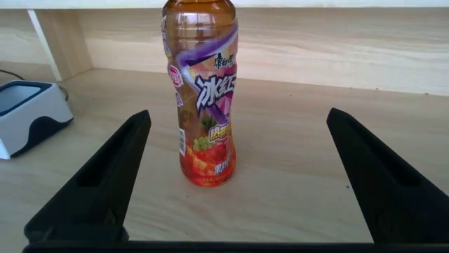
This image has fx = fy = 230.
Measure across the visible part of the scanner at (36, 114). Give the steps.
Actual size: about 9.9 cm
Endpoints: (36, 81), (36, 145)
Size in the image = 145 - 81 = 64 px
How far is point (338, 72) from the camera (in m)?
0.476
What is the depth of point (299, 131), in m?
0.344
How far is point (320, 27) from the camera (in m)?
0.442
